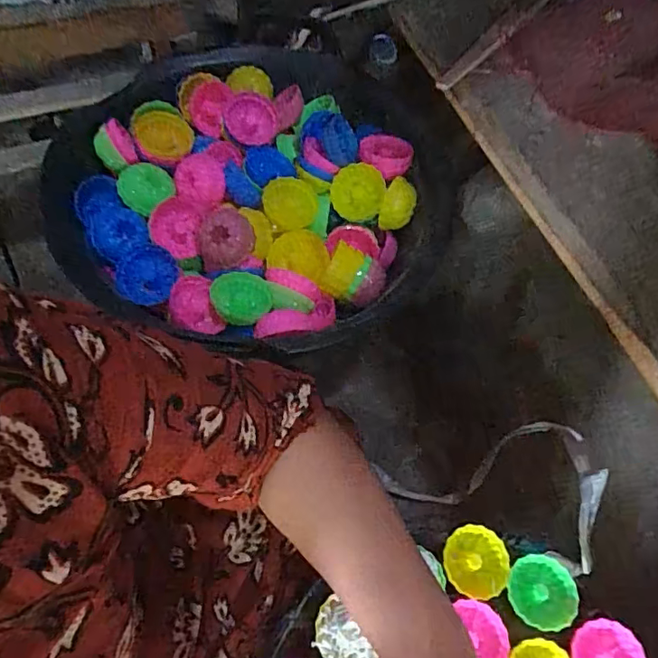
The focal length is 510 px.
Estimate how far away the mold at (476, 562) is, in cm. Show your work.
Edges: (477, 524), (477, 600)
True size: about 7.1 cm
Size in pixels = 600 - 524 = 76 px
Depth = focal length * true size / size in pixels = 510 * 7.1 / 76 = 47.6 cm
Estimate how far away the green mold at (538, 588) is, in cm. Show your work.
Edges: (542, 554), (543, 632)
True size: about 7.3 cm
Size in pixels = sqrt((543 - 542)^2 + (632 - 554)^2) = 78 px
Depth = focal length * true size / size in pixels = 510 * 7.3 / 78 = 47.7 cm
